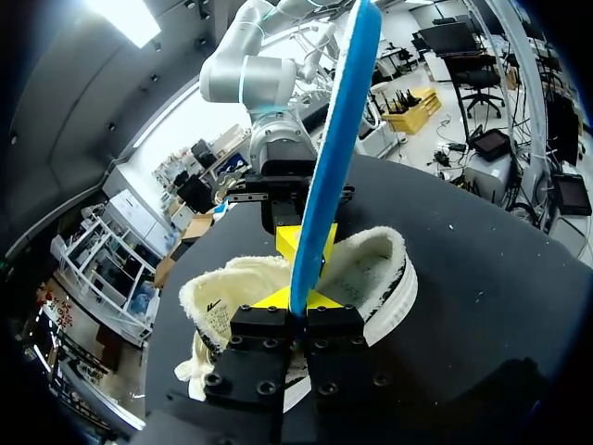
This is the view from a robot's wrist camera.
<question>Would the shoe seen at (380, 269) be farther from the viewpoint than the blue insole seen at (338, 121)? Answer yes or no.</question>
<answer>Yes</answer>
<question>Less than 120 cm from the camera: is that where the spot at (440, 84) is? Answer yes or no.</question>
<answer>No</answer>
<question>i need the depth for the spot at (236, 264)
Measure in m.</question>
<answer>0.131 m</answer>
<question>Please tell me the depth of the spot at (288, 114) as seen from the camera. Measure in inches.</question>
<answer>11.3 in</answer>
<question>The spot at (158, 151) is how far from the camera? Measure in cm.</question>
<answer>358.3 cm</answer>
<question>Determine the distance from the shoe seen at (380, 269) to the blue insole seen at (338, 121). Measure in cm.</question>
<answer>15.5 cm</answer>
